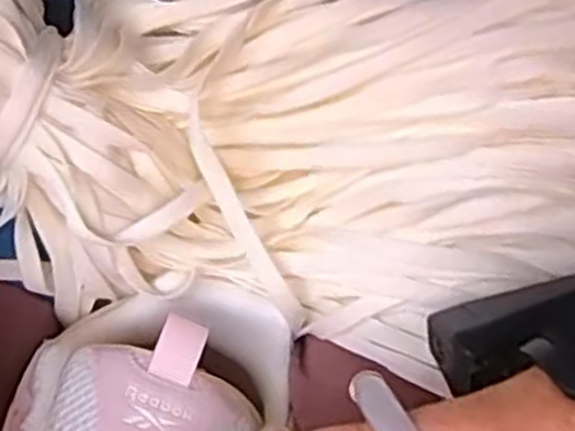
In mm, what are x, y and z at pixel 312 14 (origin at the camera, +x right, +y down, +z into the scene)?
(9, -74, 317)

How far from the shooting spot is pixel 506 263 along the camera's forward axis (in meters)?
0.315

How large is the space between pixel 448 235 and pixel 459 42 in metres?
0.068

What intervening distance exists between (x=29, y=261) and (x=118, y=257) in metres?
0.035

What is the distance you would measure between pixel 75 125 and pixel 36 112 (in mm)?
15

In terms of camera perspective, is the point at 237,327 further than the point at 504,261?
Yes

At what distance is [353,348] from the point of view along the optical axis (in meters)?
0.328

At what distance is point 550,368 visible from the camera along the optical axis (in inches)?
9.33

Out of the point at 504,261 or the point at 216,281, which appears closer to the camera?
the point at 504,261

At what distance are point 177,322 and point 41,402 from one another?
5.5cm

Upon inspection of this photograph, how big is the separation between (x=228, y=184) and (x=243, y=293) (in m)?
0.051

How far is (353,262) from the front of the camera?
12.64 inches

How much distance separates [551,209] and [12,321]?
20.5 cm

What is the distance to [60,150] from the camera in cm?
29.8

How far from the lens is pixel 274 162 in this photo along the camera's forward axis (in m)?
0.340

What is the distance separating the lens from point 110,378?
0.288 metres

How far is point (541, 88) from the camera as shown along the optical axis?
0.311 m

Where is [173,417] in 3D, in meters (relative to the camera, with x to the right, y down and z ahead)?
(-0.039, 0.068, 0.284)

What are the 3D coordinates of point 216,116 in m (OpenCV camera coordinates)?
(-0.027, -0.037, 0.321)

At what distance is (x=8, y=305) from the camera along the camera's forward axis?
324 mm

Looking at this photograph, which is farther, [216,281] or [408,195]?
[216,281]
